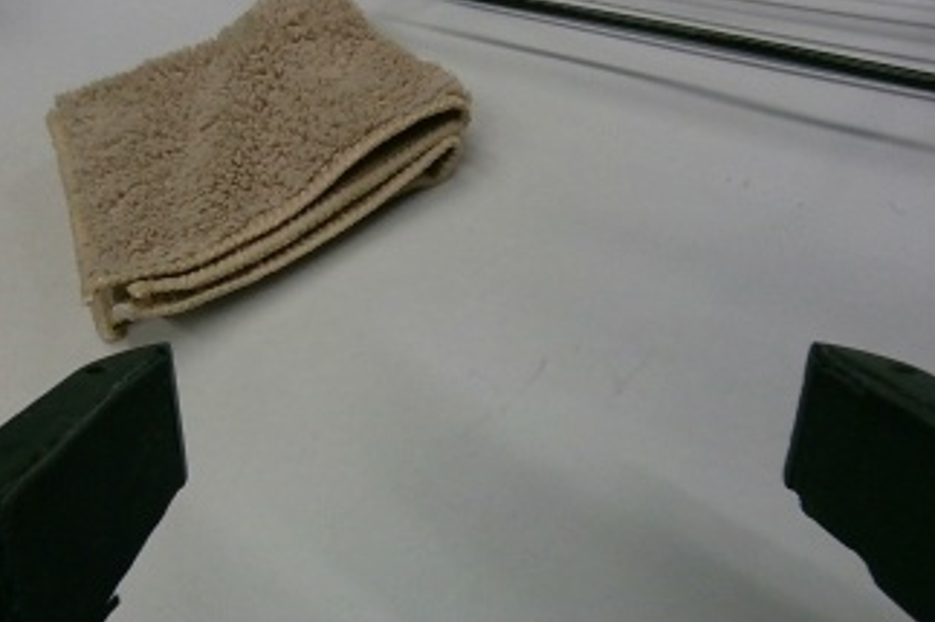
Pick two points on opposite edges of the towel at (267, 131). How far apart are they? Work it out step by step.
Actual span ~ 12.2 cm
Edge pixels: (74, 231), (412, 58)
Span in the image = sqrt((412 - 74)**2 + (231 - 58)**2) = 380 px
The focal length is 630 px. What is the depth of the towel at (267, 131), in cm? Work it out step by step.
Distance = focal length * actual span / span in the image = 630 * 12.2 / 380 = 20.2 cm
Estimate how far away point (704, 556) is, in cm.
11.9
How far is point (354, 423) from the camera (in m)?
0.153
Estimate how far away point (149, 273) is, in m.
0.174
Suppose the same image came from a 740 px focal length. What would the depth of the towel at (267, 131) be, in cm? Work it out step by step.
Distance = focal length * actual span / span in the image = 740 * 12.2 / 380 = 23.8 cm
